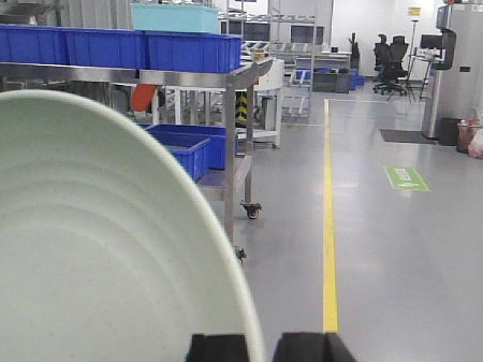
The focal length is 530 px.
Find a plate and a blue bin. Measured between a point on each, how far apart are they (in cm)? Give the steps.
Plate: pixel (77, 255), depth ≈ 16.6 cm
Blue bin: pixel (91, 47), depth ≈ 166.0 cm
Difference across the image ≈ 73.3 cm
Depth difference = 166.0 - 16.6 = 149.4 cm
Distance = √(difference across the image² + depth difference²) = √(73.3² + 149.4²) = 166.4 cm
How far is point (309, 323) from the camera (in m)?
2.011
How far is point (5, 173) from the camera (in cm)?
17.0
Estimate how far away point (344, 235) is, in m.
2.829
